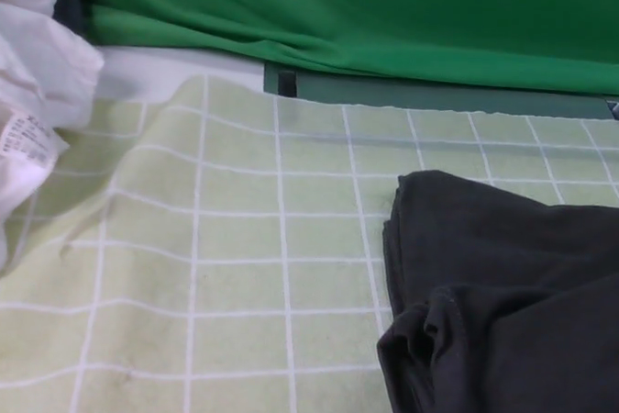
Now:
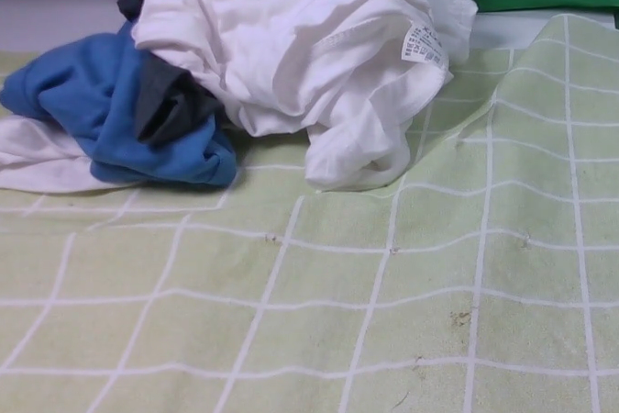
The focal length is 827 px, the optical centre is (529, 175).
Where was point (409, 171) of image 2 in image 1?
[3, 278]
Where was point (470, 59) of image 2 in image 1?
[93, 119]
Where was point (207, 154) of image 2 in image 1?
out of view
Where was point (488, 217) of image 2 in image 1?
[89, 345]
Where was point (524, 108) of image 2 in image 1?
[147, 197]
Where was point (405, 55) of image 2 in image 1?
[3, 151]
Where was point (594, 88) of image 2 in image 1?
[230, 166]
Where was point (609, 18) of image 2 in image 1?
[258, 70]
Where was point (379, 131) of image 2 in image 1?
out of view
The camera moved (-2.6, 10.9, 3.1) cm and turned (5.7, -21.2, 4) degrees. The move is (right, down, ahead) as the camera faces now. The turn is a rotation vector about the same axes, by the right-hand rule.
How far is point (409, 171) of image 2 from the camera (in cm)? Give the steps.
Same point in image 1: (3, 278)
Lens distortion: small
With the camera's turn undone = (3, 278) rotated by (-5.7, 21.2, -4) degrees = (369, 365)
Disparity in y = 365 − 171 = 194 px
Pixels from centre = 365 − 175 = 190 px
Depth = (focal length × move down − pixels from centre × move ahead) / disparity = (827 × 10.9 − 190 × 3.1) / 194 = (9014.3 − 589) / 194 = 8425.3 / 194 = 43.4 cm
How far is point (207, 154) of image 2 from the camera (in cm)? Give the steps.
Same point in image 1: out of view, so can't triangulate
Estimated depth ≈ 42.3 cm
